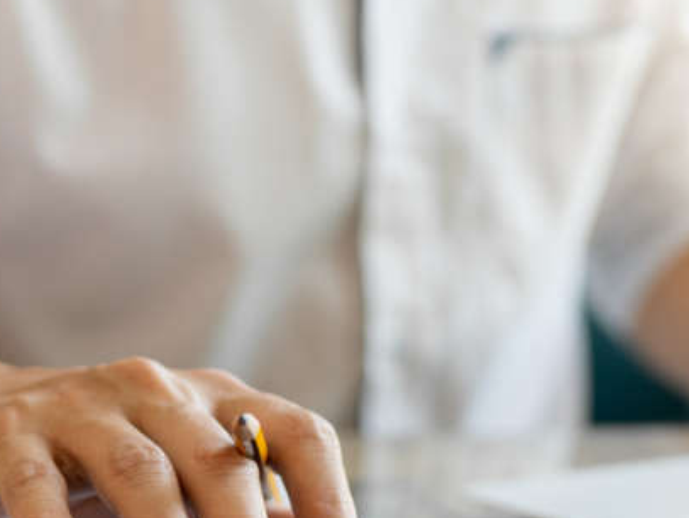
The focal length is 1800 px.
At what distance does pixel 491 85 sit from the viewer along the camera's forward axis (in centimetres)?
125

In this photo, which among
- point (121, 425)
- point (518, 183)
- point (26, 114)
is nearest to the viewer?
point (121, 425)

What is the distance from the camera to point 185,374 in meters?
0.62

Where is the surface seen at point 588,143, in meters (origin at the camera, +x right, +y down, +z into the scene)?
(0.18, -0.08, 1.31)

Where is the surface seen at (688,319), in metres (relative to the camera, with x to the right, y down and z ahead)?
(0.25, 0.04, 1.33)

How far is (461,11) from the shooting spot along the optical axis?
121cm

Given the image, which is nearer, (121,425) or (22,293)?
(121,425)

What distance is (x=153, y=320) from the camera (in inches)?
45.3

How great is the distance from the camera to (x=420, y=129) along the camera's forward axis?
3.91 ft

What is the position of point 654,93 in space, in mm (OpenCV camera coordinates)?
(239, -127, 1407)

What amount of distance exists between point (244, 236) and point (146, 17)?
0.14 meters

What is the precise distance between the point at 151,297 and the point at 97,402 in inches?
22.7

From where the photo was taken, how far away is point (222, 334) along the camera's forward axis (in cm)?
115

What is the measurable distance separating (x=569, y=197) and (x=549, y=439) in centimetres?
31

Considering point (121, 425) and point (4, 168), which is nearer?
point (121, 425)

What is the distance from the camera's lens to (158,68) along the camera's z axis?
3.63ft

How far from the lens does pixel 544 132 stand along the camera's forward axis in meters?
1.29

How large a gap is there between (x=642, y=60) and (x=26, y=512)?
0.93 m

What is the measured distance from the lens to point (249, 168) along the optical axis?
44.2 inches

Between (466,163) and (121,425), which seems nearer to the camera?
(121,425)

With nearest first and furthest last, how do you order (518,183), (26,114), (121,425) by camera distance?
(121,425) → (26,114) → (518,183)

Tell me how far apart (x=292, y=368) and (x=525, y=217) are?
0.21m

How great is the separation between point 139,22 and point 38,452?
59 centimetres
